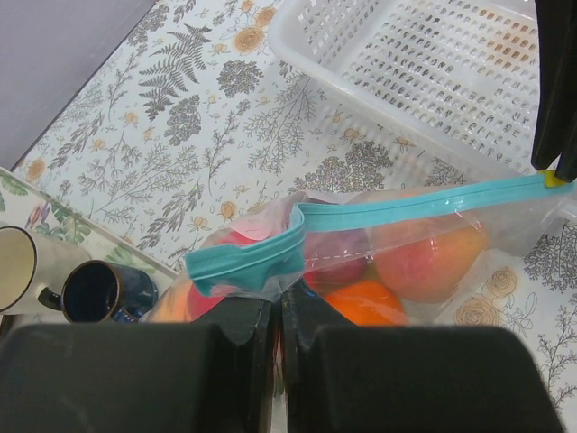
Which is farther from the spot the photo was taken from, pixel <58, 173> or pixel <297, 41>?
pixel <58, 173>

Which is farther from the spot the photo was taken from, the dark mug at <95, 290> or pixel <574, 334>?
the dark mug at <95, 290>

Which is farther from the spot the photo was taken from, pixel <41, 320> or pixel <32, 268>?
pixel <41, 320>

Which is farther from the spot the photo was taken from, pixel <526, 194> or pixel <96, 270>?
pixel <96, 270>

